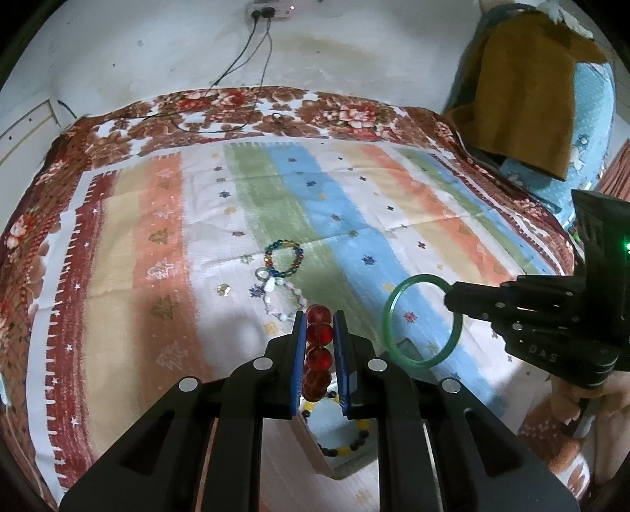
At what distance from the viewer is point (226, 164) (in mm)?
511

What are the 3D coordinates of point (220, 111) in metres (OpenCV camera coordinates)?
(-0.354, -0.534, 0.697)

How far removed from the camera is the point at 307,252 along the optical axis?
0.386 metres

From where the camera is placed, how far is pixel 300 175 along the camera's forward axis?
0.542m

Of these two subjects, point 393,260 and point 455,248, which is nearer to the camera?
point 393,260

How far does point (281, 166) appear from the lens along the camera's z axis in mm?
553

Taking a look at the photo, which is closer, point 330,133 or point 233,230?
point 233,230

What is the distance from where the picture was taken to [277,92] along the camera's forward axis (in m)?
0.813

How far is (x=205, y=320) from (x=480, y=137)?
141.8cm

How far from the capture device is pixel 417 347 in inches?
12.02

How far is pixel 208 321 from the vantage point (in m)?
0.272

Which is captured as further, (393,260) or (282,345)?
(393,260)

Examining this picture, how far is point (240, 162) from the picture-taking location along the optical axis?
528mm

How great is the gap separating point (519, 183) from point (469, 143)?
0.371m

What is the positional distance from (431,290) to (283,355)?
0.370 metres

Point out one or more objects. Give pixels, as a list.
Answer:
- red bead bracelet (318, 351)

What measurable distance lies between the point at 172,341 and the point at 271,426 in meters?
0.150

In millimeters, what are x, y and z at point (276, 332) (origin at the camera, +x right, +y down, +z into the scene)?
(-52, 90, 286)
